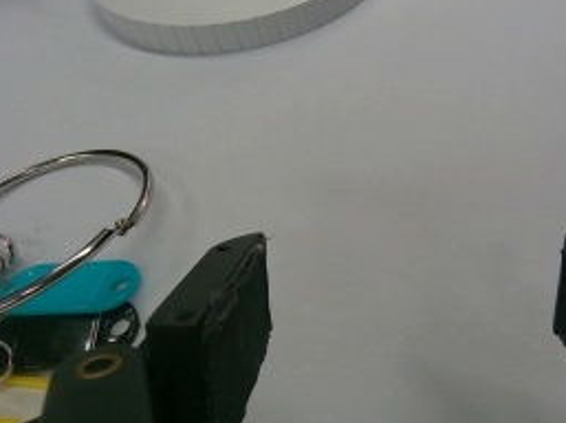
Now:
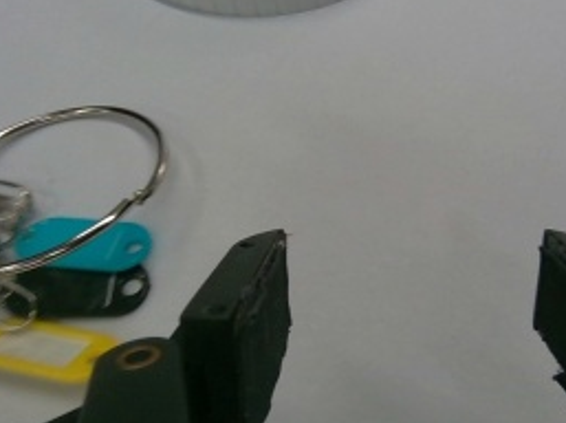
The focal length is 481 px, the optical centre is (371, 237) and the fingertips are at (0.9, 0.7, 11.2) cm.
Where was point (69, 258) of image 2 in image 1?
[50, 300]
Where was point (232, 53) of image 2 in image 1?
[218, 87]
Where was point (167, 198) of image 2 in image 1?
[155, 233]
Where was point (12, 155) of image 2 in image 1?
out of view
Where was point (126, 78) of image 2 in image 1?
[112, 124]
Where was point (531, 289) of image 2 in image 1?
[552, 293]
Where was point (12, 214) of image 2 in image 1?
out of view
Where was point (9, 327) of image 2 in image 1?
out of view
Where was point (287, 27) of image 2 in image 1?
[272, 57]
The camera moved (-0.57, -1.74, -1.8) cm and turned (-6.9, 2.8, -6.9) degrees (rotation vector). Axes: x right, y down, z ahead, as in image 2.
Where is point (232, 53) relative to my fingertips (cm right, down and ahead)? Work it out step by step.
In image 1: (218, 87)
Lens distortion: small
With the camera's turn undone = (218, 87) rotated by (6.9, -2.8, 6.9) degrees = (208, -3)
Disparity in y = -3 − 53 = -56 px
Pixels from centre = -3 − 237 = -240 px
Depth = (focal length × move down − pixels from centre × move ahead) / disparity = (481 × (-1.74) − (-240) × (-1.8)) / (-56) = (-836.94 − 432) / (-56) = -1268.94 / (-56) = 22.7 cm
Right of the camera = (x − centre x) × depth / focal length = (232 − 371) × 22.7 / 481 = -6.6 cm
Down from the camera = (y − centre y) × depth / focal length = (53 − 237) × 22.7 / 481 = -8.7 cm
Offset = (right, down, depth) − fingertips = (-6.6, -8.7, 22.7) − (0.9, 0.7, 11.2) = (-7.5, -9.4, 11.5) cm
Between the fingers? no
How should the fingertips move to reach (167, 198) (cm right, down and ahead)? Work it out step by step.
In image 1: (155, 233)
Lens distortion: small
With the camera's turn undone = (155, 233) rotated by (6.9, -2.8, 6.9) degrees = (129, 146)
Disparity in y = 146 − 198 = -52 px
Pixels from centre = 146 − 237 = -91 px
Depth = (focal length × move down − pixels from centre × move ahead) / disparity = (481 × (-1.74) − (-91) × (-1.8)) / (-52) = (-836.94 − 163.8) / (-52) = -1000.74 / (-52) = 19.2 cm
Right of the camera = (x − centre x) × depth / focal length = (167 − 371) × 19.2 / 481 = -8.1 cm
Down from the camera = (y − centre y) × depth / focal length = (198 − 237) × 19.2 / 481 = -1.6 cm
Offset = (right, down, depth) − fingertips = (-8.1, -1.6, 19.2) − (0.9, 0.7, 11.2) = (-9.0, -2.3, 8.0) cm
Between the fingers? no
